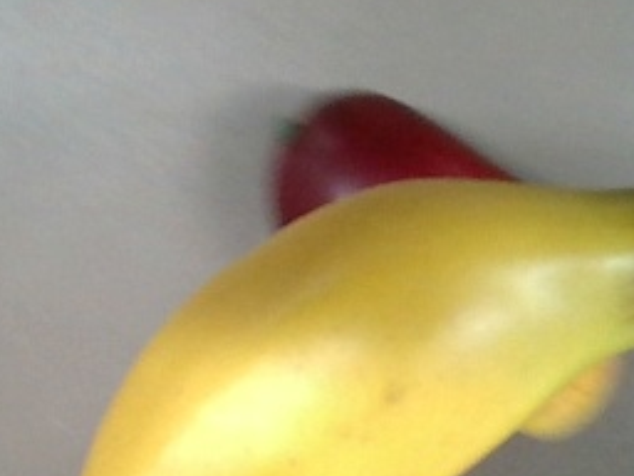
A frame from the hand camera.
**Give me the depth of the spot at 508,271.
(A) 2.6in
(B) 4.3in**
(B)

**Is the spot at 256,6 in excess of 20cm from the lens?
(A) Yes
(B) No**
(A)

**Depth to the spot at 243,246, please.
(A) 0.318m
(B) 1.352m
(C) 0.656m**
(A)

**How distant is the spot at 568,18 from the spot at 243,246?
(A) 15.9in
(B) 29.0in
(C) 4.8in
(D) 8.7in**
(C)

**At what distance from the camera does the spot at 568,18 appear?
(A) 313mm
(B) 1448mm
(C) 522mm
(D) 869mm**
(A)

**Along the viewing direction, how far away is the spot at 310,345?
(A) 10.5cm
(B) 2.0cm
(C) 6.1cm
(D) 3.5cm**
(A)

